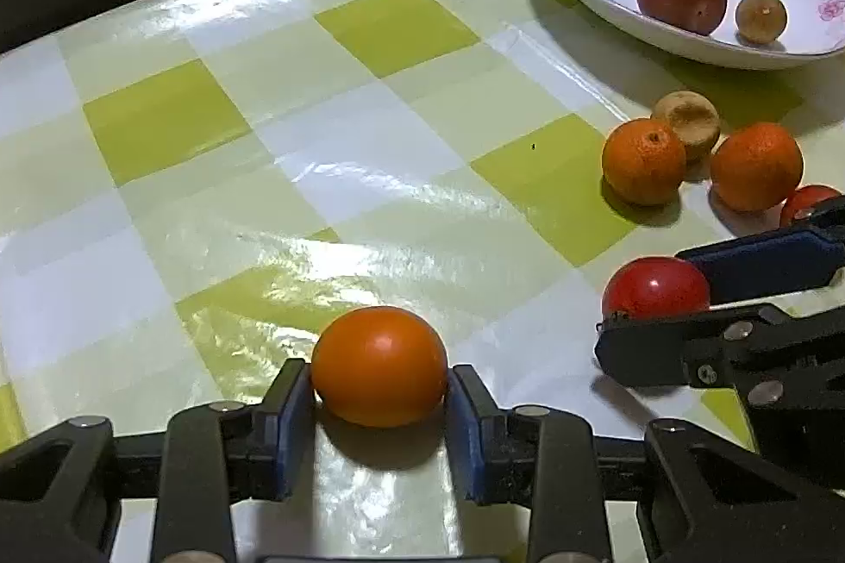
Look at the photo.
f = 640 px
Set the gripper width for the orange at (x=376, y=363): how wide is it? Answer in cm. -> 3.1 centimetres
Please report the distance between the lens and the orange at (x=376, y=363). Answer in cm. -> 13.9 centimetres
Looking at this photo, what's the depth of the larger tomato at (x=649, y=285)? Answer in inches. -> 6.4 inches
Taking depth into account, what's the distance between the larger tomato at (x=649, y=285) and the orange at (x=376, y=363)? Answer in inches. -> 3.1 inches
